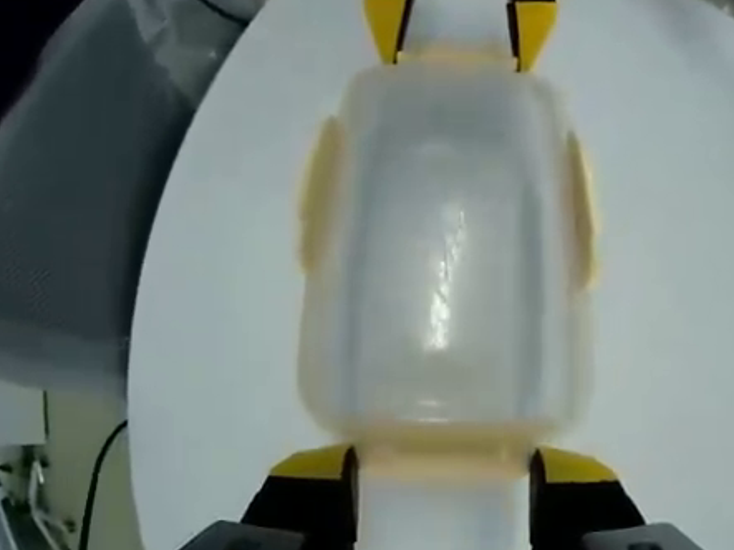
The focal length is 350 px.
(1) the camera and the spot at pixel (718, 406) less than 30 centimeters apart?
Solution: yep
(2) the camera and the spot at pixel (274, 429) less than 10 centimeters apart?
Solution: nope
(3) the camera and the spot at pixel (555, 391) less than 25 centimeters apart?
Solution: yep
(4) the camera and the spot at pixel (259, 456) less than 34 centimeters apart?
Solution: yep
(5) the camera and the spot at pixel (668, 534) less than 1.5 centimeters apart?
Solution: nope
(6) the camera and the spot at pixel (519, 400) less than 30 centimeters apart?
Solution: yep
